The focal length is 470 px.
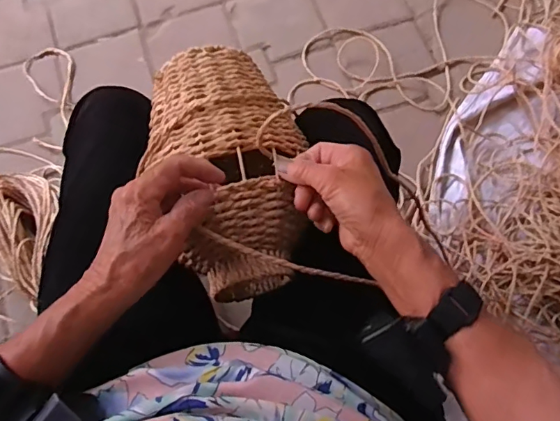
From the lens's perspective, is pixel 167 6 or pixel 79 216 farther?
pixel 167 6

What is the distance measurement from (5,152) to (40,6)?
0.388 metres

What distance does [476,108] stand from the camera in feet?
3.397

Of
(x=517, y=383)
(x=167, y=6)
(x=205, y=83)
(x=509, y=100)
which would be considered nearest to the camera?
(x=517, y=383)

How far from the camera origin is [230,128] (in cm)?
42.9

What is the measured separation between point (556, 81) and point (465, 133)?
0.247m

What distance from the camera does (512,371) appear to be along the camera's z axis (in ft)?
1.089

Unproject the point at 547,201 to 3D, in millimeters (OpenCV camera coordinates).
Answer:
(535, -17, 945)

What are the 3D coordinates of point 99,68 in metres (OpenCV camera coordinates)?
(-0.411, -0.322, 1.072)

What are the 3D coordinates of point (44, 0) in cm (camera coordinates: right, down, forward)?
(-57.4, -51.1, 114.9)

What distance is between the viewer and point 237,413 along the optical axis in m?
0.310

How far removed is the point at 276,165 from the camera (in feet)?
1.409

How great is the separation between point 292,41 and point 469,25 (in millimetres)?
426

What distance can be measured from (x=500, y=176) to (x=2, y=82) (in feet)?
3.645

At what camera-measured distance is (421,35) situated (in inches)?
44.00

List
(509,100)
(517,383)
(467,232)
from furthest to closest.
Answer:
1. (509,100)
2. (467,232)
3. (517,383)

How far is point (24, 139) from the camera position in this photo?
1028 mm

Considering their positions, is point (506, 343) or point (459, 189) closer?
point (506, 343)

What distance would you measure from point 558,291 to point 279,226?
69.2 cm

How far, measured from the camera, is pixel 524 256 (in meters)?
0.893

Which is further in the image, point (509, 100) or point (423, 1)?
point (423, 1)

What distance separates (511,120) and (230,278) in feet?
2.852

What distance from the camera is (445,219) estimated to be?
944 mm
